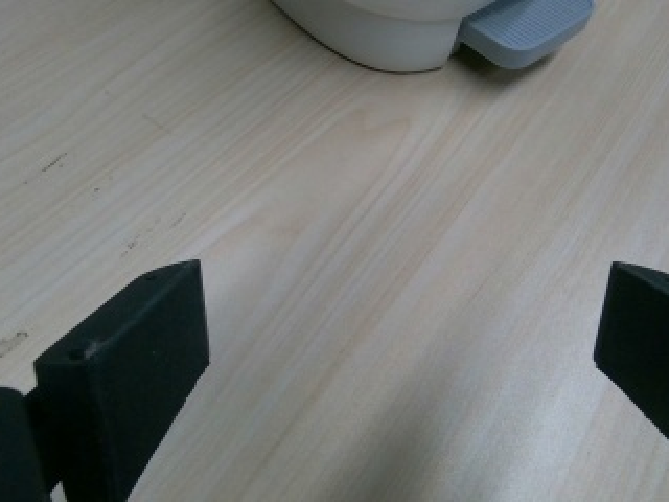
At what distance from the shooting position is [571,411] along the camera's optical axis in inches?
6.17

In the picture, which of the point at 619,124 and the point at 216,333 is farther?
the point at 619,124

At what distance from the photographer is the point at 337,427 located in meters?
0.155

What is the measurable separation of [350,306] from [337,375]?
27 millimetres

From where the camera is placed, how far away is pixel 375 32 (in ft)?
0.697

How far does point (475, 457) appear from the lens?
0.493 feet

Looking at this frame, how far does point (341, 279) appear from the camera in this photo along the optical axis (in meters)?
0.181

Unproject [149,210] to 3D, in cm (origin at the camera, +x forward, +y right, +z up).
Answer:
(19.3, -7.7, 1.7)

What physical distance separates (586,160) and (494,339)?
0.106 m

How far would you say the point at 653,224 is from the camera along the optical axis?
193 millimetres

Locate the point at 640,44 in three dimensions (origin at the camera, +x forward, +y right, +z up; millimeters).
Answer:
(251, 177, 119)

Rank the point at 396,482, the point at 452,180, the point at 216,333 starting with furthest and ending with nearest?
the point at 452,180
the point at 216,333
the point at 396,482

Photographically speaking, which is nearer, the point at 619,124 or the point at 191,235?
the point at 191,235

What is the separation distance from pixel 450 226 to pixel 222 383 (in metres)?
0.110

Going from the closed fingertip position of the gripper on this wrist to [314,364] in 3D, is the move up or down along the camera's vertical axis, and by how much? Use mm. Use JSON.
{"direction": "down", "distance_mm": 34}

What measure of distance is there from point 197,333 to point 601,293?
0.160 m

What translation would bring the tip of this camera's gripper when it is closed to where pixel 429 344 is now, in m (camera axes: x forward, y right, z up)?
(0.056, 0.019, -0.027)

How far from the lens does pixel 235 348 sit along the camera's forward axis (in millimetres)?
168

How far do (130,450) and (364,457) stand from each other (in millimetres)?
97

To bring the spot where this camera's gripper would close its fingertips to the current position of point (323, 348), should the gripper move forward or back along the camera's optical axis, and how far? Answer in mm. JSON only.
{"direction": "forward", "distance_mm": 55}

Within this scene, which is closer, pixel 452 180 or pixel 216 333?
pixel 216 333

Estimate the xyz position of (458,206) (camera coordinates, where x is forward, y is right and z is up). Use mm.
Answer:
(197, 55, 20)

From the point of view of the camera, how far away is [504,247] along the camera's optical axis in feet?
0.616

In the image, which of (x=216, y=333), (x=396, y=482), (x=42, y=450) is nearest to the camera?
(x=42, y=450)

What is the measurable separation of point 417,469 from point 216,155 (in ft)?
0.499

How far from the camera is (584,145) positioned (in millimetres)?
214

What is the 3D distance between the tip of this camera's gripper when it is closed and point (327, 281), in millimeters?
70
